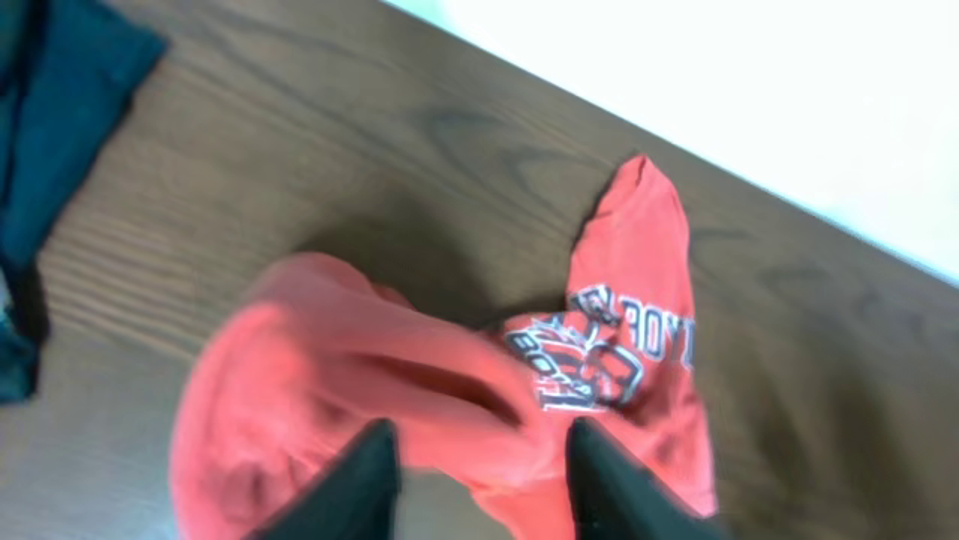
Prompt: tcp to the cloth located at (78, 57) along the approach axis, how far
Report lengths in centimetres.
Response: About 30.4 cm, forward only.

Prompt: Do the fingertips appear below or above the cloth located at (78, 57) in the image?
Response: The fingertips appear below the cloth located at (78, 57) in the image.

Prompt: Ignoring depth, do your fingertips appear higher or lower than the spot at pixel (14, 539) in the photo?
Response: In the photo, the fingertips appear higher than the spot at pixel (14, 539).

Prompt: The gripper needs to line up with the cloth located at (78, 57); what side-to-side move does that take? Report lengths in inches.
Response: Around 11.4 in left.

